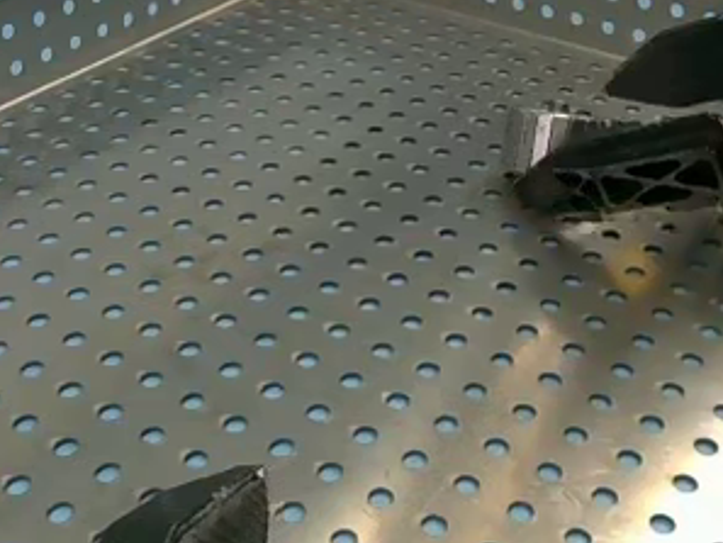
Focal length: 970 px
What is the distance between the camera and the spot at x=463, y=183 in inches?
13 inches
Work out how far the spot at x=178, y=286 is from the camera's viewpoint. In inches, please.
12 inches
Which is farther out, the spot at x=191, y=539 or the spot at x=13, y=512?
The spot at x=13, y=512
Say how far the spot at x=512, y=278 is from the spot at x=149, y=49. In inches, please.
9 inches
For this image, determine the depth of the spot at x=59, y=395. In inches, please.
10 inches
